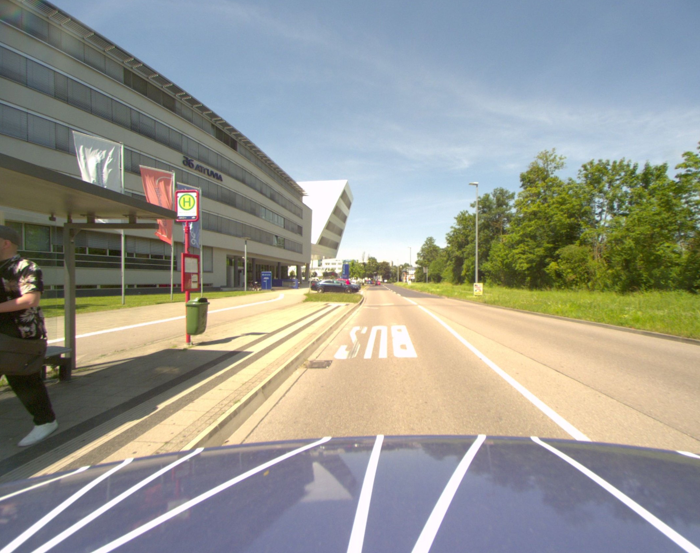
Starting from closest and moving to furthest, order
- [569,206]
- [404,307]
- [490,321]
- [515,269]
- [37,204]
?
[37,204] < [490,321] < [404,307] < [569,206] < [515,269]

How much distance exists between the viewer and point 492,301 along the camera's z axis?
58.2ft

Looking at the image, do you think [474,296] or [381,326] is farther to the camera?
[474,296]

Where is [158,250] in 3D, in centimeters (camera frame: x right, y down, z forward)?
(-1620, -216, 2786)

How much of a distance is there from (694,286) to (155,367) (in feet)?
86.3

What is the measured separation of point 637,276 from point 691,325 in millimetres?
15415

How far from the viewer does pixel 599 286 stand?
25.6 m

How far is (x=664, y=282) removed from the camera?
1778cm

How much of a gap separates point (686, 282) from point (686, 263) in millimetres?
1337

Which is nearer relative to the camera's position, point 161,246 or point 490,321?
point 490,321

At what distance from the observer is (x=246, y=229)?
3814 centimetres

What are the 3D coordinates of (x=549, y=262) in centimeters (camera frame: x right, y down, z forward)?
(2164, -150, 3036)

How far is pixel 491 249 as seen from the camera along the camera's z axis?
165ft

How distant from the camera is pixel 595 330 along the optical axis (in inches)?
362

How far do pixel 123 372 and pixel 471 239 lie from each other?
63.3 metres

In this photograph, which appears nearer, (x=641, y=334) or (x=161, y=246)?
(x=641, y=334)

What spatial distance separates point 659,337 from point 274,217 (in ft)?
145

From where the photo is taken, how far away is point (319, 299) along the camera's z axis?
1948cm

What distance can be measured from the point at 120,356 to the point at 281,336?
10.5ft

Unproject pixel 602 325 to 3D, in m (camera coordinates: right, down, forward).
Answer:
(8.67, 1.67, 9.38)

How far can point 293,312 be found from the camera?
1335cm

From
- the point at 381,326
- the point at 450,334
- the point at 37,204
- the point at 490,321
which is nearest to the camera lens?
the point at 37,204

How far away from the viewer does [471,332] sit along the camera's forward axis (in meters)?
8.88
